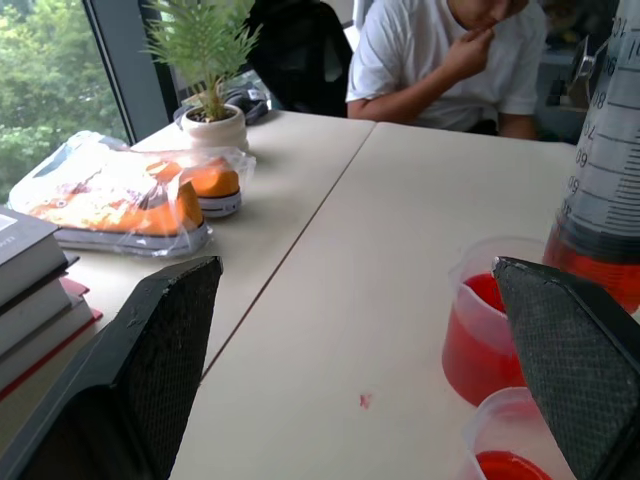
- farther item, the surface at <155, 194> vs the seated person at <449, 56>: seated person at <449, 56>
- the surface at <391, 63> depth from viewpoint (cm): 92.0
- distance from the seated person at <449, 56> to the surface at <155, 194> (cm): 77.0
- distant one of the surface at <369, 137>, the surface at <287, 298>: surface at <369, 137>
